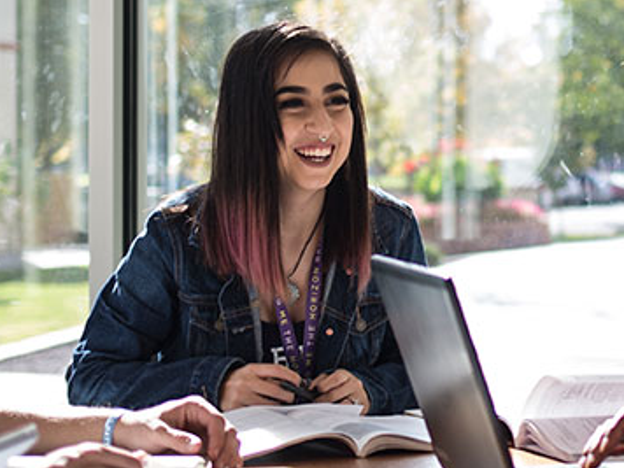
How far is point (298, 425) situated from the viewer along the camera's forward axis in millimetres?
2585

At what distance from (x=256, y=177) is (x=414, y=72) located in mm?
1257

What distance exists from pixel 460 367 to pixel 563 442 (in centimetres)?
59

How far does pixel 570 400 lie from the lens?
254 centimetres

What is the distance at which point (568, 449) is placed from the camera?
2393 mm

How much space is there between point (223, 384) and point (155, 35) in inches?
72.2

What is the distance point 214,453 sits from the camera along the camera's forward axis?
236 cm

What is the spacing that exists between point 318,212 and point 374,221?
12cm

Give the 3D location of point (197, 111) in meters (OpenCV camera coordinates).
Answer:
(-0.31, -0.34, 4.54)

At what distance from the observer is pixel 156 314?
318 cm

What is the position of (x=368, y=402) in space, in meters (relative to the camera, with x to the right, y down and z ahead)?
(0.11, 0.31, 2.98)

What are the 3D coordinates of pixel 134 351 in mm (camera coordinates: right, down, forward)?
(-334, 225, 3149)

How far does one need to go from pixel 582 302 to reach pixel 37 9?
167 centimetres

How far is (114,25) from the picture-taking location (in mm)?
4477

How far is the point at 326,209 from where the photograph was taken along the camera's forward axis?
3319 millimetres

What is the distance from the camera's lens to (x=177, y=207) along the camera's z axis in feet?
10.8

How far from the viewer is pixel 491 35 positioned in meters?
4.35
